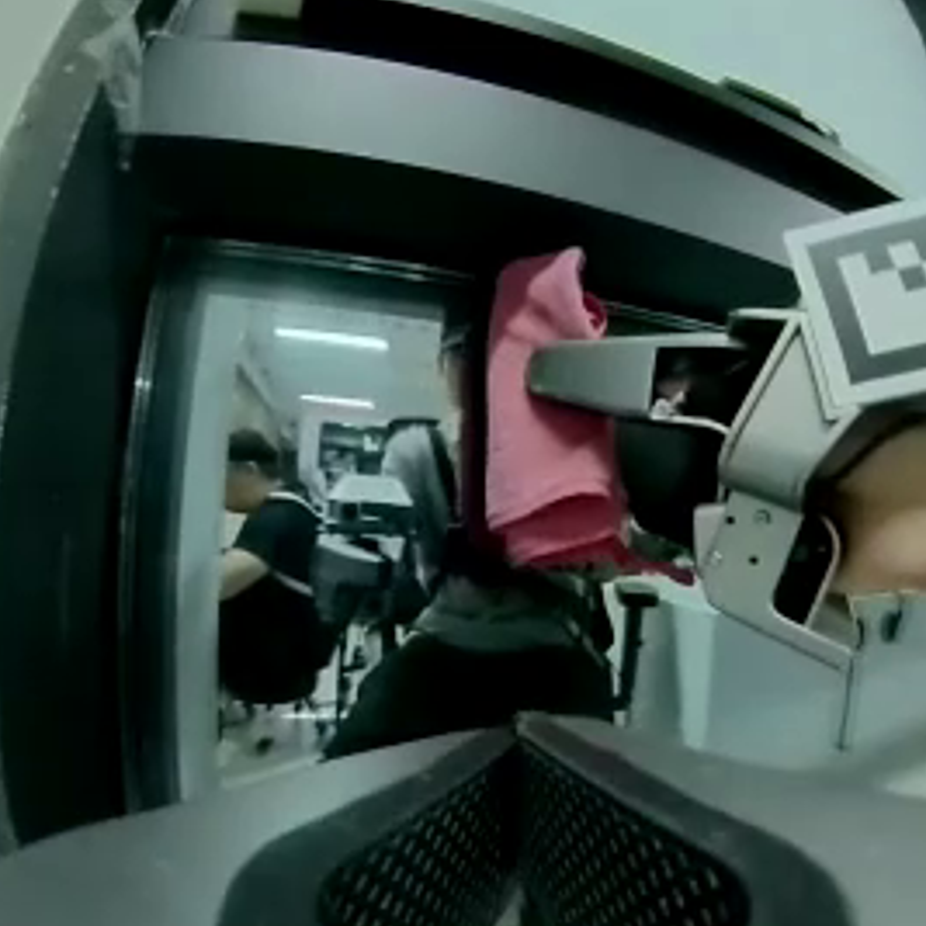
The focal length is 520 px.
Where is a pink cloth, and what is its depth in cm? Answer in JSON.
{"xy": [553, 456], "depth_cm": 24.5}
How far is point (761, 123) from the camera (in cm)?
26.2
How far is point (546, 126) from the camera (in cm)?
23.2
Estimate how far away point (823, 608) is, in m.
0.18
